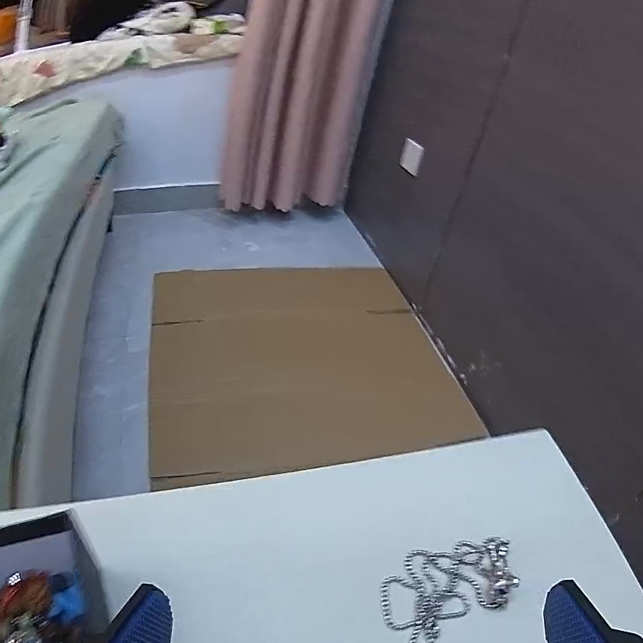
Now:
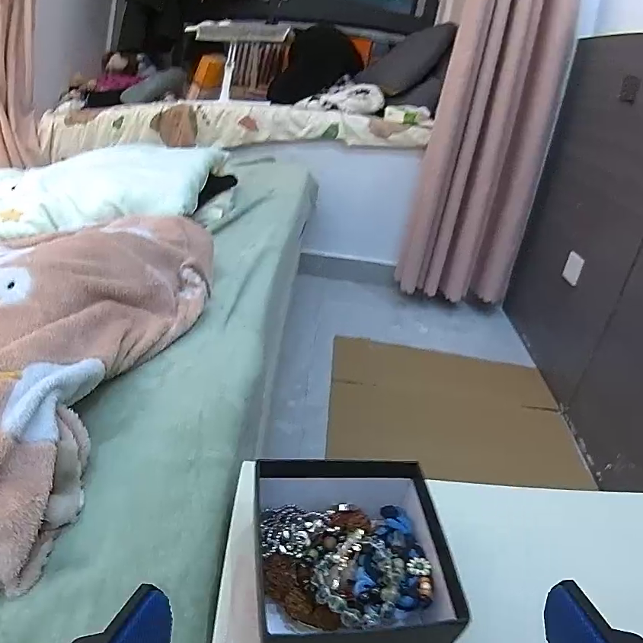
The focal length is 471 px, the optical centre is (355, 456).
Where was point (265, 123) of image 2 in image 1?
[62, 65]
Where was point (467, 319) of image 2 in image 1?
[303, 227]
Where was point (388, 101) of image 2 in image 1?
[197, 15]
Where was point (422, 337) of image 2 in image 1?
[251, 256]
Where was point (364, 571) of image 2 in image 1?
out of view
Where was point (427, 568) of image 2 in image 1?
out of view
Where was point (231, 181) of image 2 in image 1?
out of view
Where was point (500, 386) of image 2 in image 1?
[342, 295]
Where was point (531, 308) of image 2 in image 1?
[370, 206]
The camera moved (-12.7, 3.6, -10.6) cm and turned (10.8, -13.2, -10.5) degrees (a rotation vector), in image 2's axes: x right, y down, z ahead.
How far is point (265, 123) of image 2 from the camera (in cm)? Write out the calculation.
Same point in image 1: (62, 65)
Lens distortion: too large to triangulate
Depth by eye: about 131.5 cm
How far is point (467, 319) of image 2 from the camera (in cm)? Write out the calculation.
Same point in image 1: (303, 227)
Lens distortion: too large to triangulate
Depth by eye: about 166.8 cm
